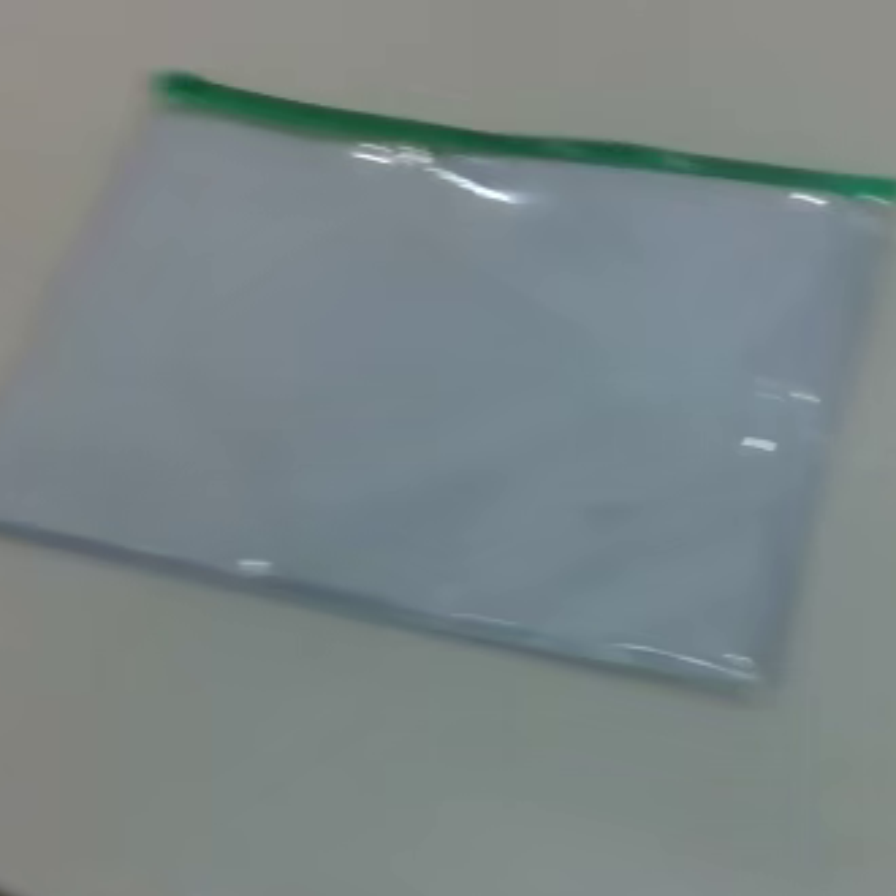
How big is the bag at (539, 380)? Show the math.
Real span: about 30.3 cm
Opposite edges: (61, 278), (826, 442)
Apparent span = sqrt((826 - 61)^2 + (442 - 278)^2) = 782 px
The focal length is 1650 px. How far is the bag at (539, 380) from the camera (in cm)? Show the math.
Depth = focal length * real span / apparent span = 1650 * 30.3 / 782 = 63.9 cm
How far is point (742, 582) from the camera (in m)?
0.58
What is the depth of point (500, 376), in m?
0.63
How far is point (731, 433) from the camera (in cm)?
61.5
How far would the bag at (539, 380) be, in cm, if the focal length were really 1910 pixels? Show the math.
Depth = focal length * real span / apparent span = 1910 * 30.3 / 782 = 74.0 cm
